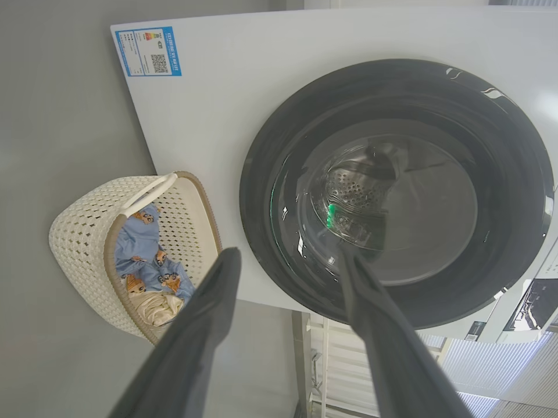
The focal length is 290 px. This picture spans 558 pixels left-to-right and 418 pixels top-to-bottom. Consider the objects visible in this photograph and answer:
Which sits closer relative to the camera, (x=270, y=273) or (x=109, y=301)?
(x=109, y=301)

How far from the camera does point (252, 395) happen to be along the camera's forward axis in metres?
1.261

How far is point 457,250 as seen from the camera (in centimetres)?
46.5

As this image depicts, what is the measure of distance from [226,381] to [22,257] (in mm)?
858

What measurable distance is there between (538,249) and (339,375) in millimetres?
2115

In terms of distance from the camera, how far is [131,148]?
1.747 ft

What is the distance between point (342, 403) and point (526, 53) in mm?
2737

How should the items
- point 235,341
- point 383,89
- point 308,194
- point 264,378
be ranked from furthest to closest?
point 264,378 > point 235,341 > point 308,194 > point 383,89

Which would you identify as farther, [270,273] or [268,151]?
[270,273]

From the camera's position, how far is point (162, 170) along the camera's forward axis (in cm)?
56.0

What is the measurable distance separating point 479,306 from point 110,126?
687 millimetres

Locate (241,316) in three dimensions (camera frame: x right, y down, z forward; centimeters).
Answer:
(-14.0, 40.9, 110.7)

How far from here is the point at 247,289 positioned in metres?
0.688

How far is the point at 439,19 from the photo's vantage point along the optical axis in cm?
30.7

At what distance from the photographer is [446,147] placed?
1.256 feet

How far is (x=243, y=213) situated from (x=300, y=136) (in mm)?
179

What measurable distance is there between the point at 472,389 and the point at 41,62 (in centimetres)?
280.4

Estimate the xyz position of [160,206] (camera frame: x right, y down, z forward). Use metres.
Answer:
(-0.228, -0.003, 0.570)

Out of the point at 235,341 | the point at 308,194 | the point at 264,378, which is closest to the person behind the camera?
the point at 308,194

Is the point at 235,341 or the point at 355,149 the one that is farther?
the point at 235,341

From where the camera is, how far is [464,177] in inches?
15.98

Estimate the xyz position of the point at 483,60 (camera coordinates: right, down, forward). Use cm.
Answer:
(24.4, -17.8, 31.6)

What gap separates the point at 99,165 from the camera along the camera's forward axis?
0.475 m
